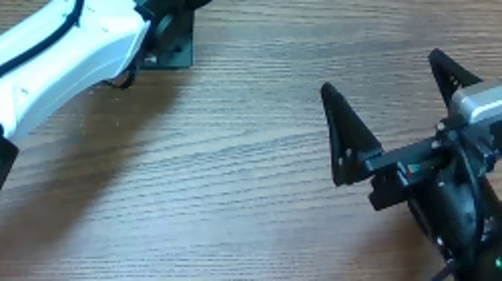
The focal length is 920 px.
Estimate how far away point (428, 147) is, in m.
0.685
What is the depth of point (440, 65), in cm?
75.4
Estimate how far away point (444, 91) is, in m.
0.762
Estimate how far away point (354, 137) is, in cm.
69.2
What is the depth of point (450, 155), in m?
0.691
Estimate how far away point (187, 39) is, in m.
0.817
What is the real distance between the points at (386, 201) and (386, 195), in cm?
1.5
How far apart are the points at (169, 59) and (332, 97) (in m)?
0.154
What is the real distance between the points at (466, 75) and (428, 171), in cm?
10.0
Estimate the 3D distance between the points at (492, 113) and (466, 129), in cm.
4.4
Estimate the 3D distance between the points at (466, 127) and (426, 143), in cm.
8.3
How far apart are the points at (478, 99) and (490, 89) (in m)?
0.012
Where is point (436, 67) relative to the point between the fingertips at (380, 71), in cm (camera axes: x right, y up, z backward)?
4.9, 0.3, -0.8
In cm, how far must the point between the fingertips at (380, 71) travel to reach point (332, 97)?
5.4
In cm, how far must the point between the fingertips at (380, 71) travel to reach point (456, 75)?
5.9
